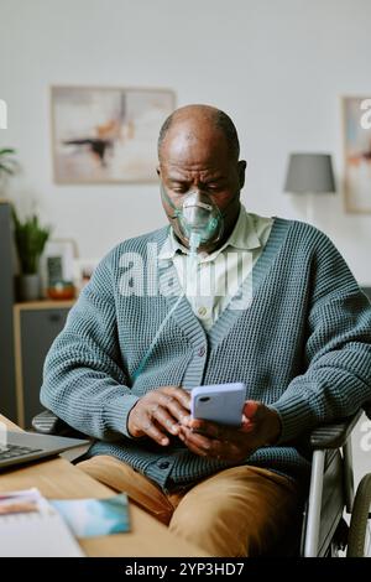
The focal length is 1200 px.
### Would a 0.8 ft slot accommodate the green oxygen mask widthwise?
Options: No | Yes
Yes

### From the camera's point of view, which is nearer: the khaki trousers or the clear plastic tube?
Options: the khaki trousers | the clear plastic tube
the khaki trousers

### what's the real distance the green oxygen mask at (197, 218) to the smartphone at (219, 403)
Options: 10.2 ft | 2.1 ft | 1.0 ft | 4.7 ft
2.1 ft

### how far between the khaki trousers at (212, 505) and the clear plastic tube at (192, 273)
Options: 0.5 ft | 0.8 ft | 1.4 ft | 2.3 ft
2.3 ft

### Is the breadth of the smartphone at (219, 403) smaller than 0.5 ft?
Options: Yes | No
Yes

